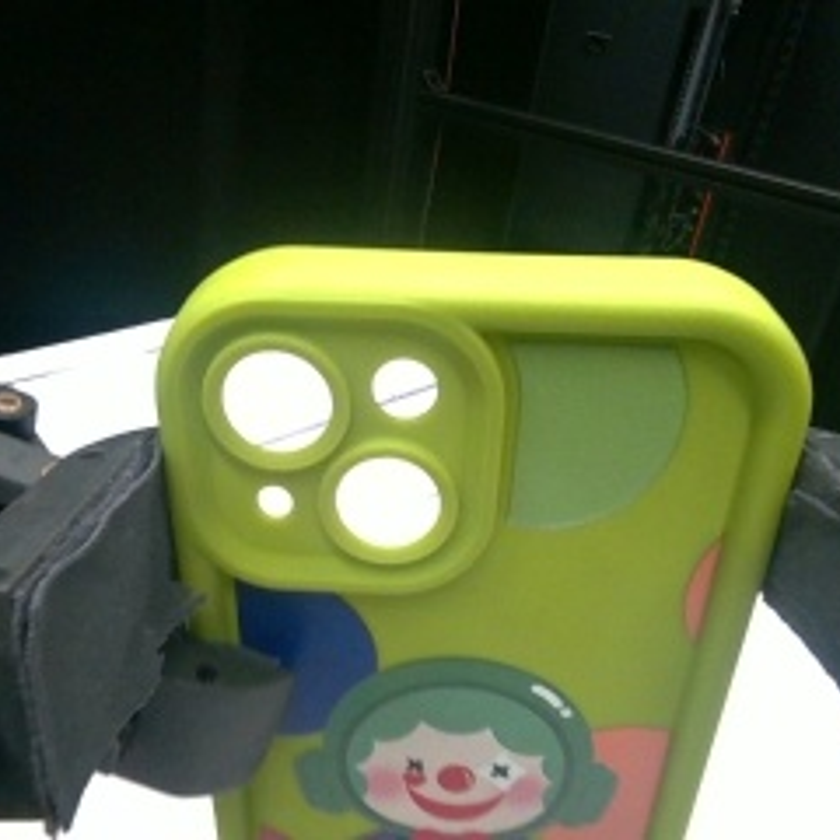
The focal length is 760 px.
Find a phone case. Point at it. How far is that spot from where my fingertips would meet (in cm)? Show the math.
Where the fingertips would meet: at (461, 464), depth ≈ 11.2 cm
Phone case: at (481, 435), depth ≈ 8.2 cm
Forward = object depth - fingertip depth = 8.2 - 11.2 = -3.0 cm
Right of the fingertips ≈ 0.0 cm
Down from the fingertips ≈ -0.5 cm
Total distance = √(forward² + right² + down²) = √((-3.0)² + 0.0² + (-0.5)²) = 3.0 cm
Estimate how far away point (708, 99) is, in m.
1.706
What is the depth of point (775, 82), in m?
1.551
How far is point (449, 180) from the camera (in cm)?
151.3
